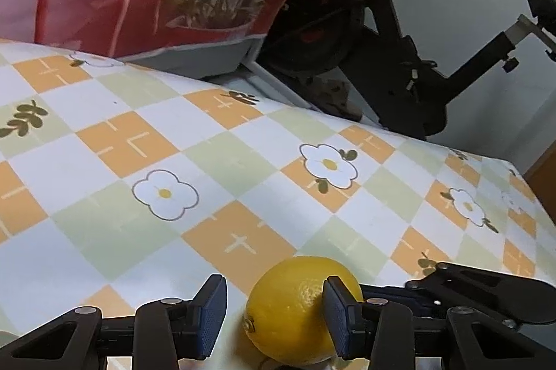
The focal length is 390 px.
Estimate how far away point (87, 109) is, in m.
0.269
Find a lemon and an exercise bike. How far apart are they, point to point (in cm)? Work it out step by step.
Lemon: pixel (281, 319), depth ≈ 16.0 cm
Exercise bike: pixel (320, 31), depth ≈ 121.7 cm
Offset in the image plane ≈ 60.9 cm
Depth offset = 121.7 - 16.0 = 105.7 cm
Distance = √(offset in the image plane² + depth offset²) = √(60.9² + 105.7²) = 122.0 cm
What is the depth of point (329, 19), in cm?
117.4
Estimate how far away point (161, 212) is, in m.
0.236
